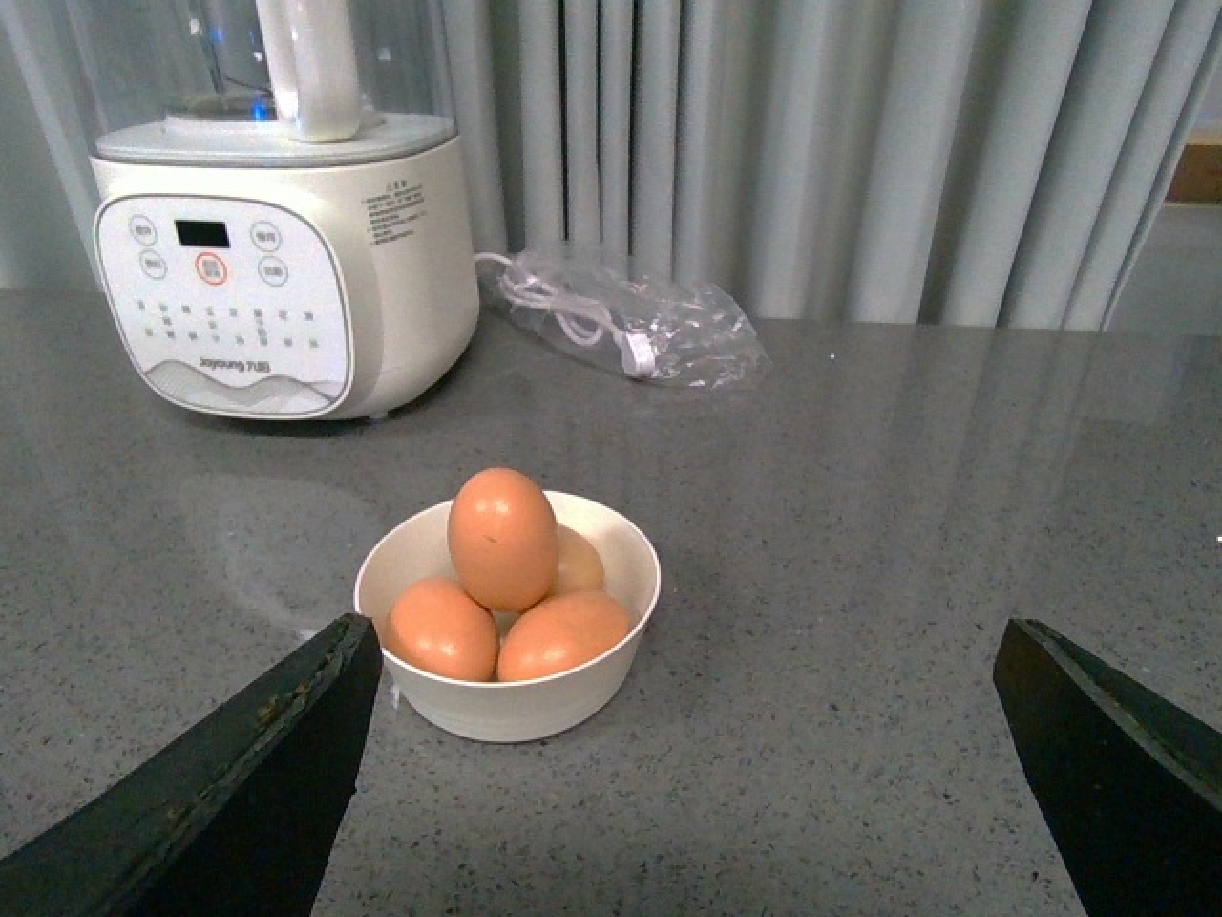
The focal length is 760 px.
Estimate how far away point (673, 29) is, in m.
0.584
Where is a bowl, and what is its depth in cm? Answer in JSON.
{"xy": [489, 711], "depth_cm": 27.0}
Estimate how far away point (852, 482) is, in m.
0.458
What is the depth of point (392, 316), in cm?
46.2
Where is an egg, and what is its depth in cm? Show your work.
Position in the image: (503, 535)
Endpoints: (503, 469), (503, 610)
Apparent span = 610 − 469 = 141 px
Actual span ≈ 5.4 cm
Distance = focal length × actual span ÷ apparent span = 760 × 5.4 ÷ 141 = 29.1 cm
